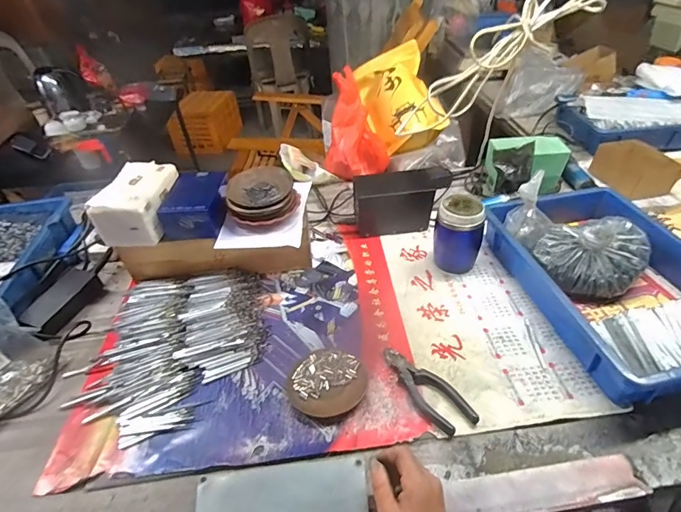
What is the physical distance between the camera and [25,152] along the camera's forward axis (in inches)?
57.20

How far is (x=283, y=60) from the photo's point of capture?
2.297m

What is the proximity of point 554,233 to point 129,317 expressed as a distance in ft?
2.418

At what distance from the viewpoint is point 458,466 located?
471 millimetres

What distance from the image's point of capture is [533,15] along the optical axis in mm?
671

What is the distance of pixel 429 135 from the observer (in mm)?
1058

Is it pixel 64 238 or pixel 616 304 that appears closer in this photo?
pixel 616 304

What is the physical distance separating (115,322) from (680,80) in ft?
4.670

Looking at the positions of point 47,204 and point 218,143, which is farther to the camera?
point 218,143

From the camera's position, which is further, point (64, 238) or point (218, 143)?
point (218, 143)

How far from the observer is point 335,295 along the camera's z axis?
72.6 cm

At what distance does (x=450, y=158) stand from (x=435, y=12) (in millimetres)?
1129

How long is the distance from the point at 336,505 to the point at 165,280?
499 mm

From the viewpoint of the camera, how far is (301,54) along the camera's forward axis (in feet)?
7.776

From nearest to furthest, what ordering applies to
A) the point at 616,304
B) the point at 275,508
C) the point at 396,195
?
the point at 275,508, the point at 616,304, the point at 396,195

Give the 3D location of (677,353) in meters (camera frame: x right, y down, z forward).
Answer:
(0.448, 0.131, 0.497)

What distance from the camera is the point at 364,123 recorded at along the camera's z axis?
3.151ft

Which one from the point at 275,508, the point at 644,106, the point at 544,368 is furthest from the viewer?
the point at 644,106

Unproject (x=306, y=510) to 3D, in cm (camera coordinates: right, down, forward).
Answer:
(-3.9, 29.3, 44.4)

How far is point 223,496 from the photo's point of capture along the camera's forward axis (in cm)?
46.0

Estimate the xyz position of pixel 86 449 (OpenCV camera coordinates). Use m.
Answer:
(-0.332, 0.255, 0.526)

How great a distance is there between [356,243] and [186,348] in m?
0.387

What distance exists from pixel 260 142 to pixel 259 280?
3.175 feet
